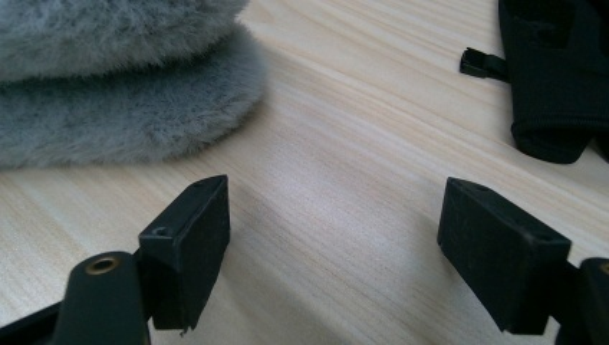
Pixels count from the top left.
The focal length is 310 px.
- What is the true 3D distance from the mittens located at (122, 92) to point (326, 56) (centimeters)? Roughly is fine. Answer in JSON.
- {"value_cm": 9}
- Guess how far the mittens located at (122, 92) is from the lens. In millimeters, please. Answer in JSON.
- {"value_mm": 116}
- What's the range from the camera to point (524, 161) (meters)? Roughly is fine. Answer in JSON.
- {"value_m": 0.12}
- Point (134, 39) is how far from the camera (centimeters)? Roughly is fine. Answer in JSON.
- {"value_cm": 9}
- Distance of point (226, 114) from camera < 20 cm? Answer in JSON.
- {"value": true}
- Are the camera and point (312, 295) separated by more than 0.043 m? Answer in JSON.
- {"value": true}
